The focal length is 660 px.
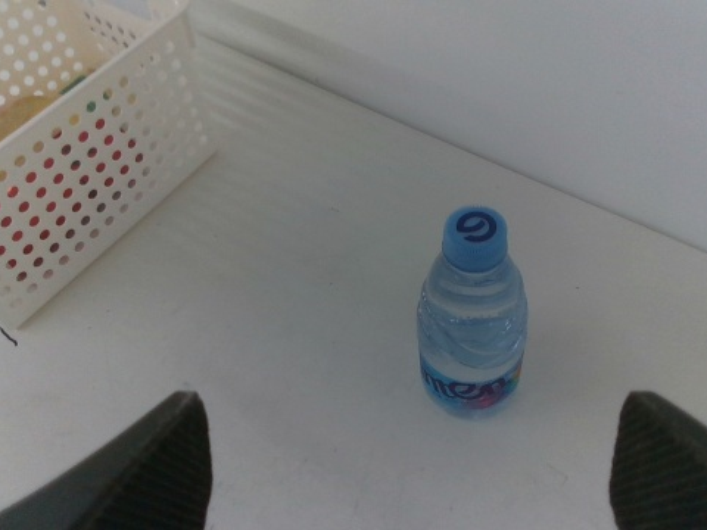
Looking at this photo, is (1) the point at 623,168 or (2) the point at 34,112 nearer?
(1) the point at 623,168

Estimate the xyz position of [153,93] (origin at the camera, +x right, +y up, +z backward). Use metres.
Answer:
(-0.149, 0.128, -0.502)

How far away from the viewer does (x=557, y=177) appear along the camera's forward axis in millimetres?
540

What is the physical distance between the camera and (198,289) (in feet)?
1.697

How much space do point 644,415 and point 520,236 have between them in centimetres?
42.8

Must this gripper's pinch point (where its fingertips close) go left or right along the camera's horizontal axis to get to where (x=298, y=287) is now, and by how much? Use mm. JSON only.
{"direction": "left", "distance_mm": 52}

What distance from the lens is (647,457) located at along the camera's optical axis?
0.103 metres

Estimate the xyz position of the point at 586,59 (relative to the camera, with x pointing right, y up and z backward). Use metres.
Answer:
(0.156, 0.138, -0.446)

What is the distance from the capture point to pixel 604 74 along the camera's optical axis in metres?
0.446

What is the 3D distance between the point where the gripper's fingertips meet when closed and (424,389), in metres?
0.338

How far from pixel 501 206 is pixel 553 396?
0.553 feet

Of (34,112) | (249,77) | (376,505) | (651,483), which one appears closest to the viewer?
(651,483)

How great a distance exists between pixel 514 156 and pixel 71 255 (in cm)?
36.1

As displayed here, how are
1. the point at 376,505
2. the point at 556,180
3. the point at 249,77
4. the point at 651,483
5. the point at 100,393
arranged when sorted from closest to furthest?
the point at 651,483, the point at 376,505, the point at 100,393, the point at 556,180, the point at 249,77

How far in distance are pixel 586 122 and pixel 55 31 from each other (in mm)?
461

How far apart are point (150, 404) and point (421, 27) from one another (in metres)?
0.343

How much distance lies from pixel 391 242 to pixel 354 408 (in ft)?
0.474

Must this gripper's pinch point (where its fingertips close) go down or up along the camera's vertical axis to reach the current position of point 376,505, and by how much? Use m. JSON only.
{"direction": "down", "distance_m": 0.115}

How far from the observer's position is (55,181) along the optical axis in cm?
46.2

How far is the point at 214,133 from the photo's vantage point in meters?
0.593

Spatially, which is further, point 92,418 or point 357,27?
point 357,27

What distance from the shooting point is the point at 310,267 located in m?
0.521

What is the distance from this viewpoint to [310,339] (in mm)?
482

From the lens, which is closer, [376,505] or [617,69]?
[376,505]

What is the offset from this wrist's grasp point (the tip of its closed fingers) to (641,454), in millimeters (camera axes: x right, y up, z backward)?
(36, 2, 13)

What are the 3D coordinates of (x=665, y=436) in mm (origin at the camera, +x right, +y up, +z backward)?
(46, -25, -98)

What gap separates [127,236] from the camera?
556mm
